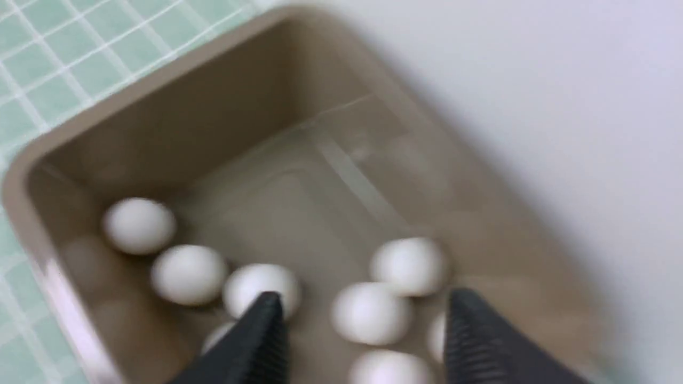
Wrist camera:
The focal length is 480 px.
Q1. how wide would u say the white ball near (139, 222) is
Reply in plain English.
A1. I'd say 48 mm.

